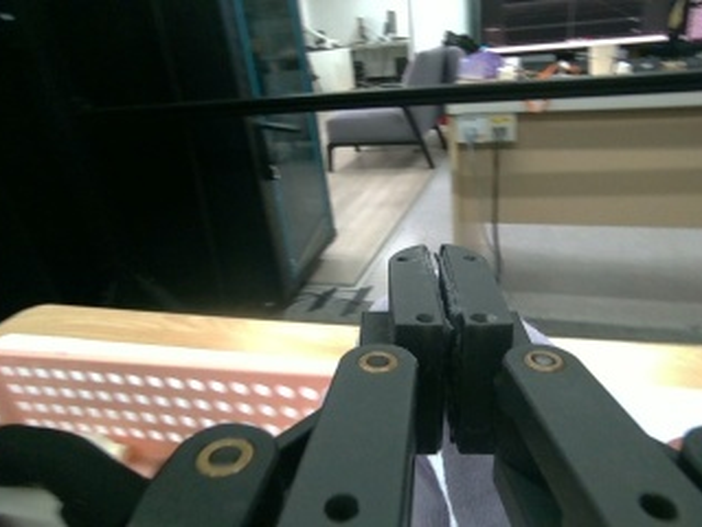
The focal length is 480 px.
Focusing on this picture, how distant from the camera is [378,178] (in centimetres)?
323.1

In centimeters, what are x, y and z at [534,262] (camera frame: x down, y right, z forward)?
(-0.4, 77.3, 194.4)

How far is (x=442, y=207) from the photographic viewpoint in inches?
101.36

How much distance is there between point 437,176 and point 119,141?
2064mm

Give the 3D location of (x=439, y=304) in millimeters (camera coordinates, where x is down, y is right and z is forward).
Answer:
(8, 17, 87)

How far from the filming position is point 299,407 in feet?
0.944

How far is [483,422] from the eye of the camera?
81 millimetres

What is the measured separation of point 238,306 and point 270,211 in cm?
35.3

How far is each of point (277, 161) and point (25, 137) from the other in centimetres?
69.7

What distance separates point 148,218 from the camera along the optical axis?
60.62 inches

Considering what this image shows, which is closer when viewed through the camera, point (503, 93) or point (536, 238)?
point (503, 93)

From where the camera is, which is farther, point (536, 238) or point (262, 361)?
point (536, 238)

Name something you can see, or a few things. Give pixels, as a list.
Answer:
- pale fabric (459, 484)

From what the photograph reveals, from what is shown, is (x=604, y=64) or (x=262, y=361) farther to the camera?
(x=604, y=64)

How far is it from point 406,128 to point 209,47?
85.29 inches

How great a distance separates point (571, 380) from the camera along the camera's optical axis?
0.064 meters

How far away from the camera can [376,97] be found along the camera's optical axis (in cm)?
106.8

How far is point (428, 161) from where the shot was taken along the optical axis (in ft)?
10.959
